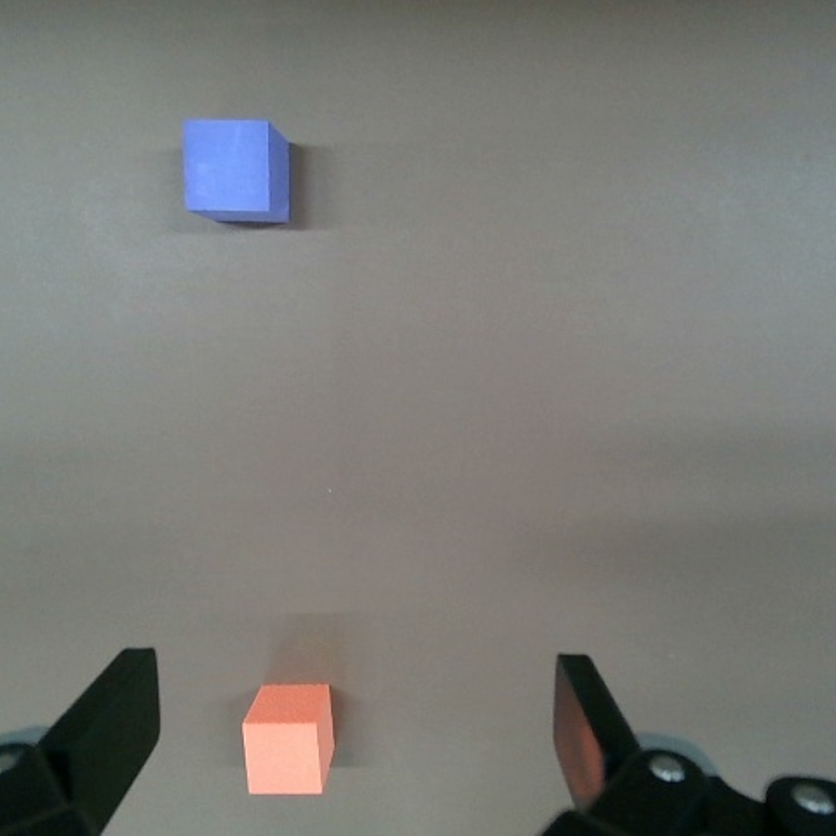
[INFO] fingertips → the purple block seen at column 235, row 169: 39.1 cm.
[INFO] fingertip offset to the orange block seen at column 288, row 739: Left: 8.0 cm, down: 23.5 cm, forward: 34.5 cm.
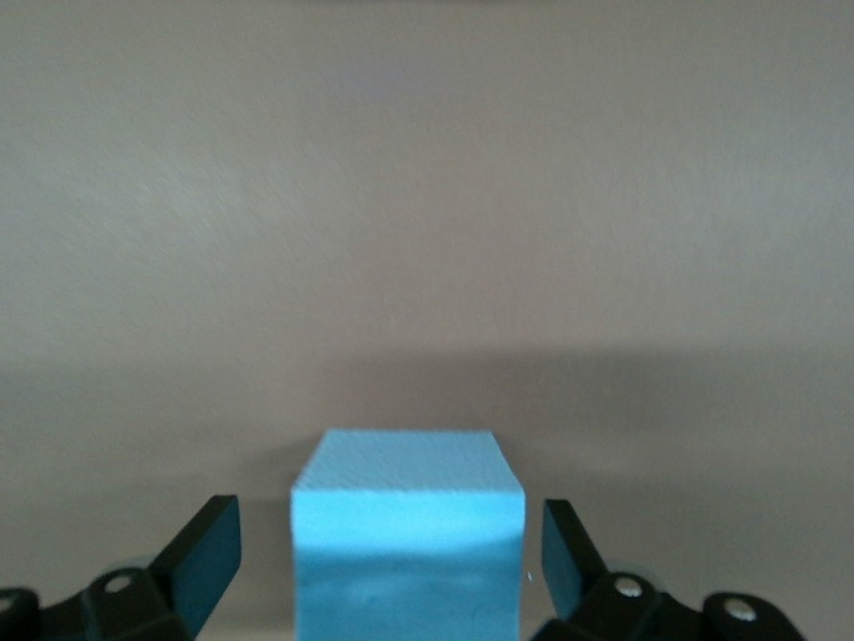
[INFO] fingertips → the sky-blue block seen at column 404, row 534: 3.5 cm.
